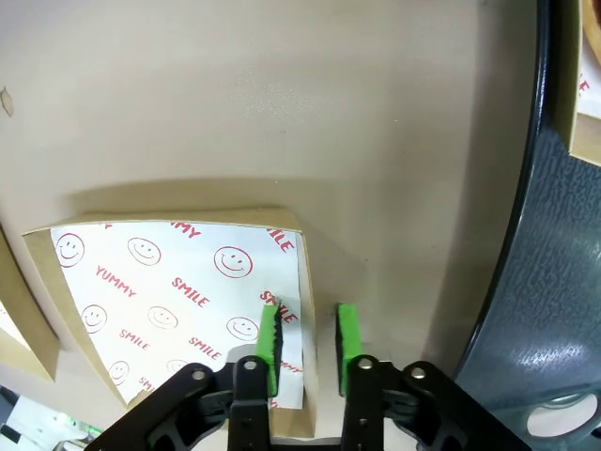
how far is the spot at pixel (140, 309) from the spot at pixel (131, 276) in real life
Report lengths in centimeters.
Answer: roughly 2.3 cm
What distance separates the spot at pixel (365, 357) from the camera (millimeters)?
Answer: roughly 104 mm
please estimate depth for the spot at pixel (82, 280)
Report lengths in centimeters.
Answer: roughly 15.1 cm
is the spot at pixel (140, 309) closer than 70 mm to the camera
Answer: no
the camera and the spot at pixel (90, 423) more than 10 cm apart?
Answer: yes
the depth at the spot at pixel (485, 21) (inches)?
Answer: roughly 3.4 in
